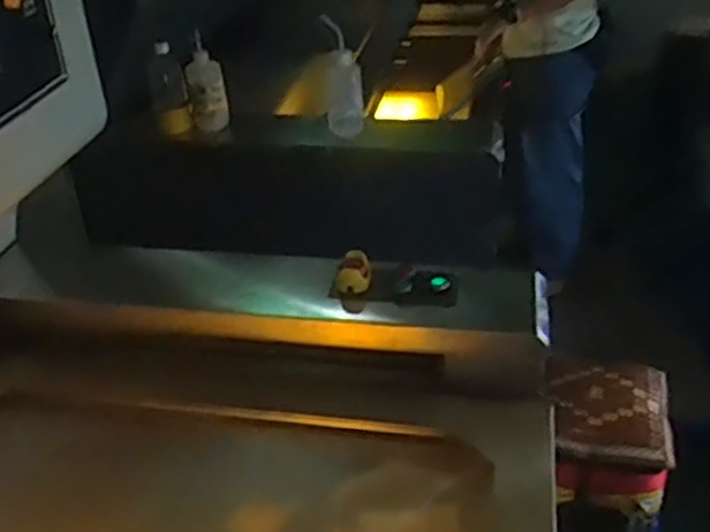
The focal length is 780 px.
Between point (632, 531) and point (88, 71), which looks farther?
point (632, 531)

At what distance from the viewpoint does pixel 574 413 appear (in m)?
1.689

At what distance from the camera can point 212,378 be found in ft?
3.967

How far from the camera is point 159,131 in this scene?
180.4 centimetres

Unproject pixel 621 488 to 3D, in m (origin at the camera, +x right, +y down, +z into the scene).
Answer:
(0.572, 0.479, 1.669)

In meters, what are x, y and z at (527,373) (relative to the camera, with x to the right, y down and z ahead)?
(0.240, 0.151, 1.087)

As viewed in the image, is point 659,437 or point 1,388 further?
point 659,437

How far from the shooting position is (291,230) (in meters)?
2.046

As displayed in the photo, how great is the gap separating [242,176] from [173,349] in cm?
79.0

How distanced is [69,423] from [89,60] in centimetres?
53.5

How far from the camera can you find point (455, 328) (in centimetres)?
114.3

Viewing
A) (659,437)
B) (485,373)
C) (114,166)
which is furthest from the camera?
(114,166)

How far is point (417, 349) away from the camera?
3.715ft

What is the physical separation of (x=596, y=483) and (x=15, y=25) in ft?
4.590

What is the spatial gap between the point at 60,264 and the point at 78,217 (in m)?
0.119

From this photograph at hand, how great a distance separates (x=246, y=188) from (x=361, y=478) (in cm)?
96.6

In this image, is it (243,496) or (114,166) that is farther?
(114,166)

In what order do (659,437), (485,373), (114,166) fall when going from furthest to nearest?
(114,166) > (659,437) > (485,373)

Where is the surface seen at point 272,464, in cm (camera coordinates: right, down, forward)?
(-12.4, 30.0, 117.3)

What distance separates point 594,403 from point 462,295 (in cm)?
73.0

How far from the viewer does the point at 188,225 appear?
6.228 ft

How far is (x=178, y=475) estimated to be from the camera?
3.903 feet

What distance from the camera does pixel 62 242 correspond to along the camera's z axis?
1.820m
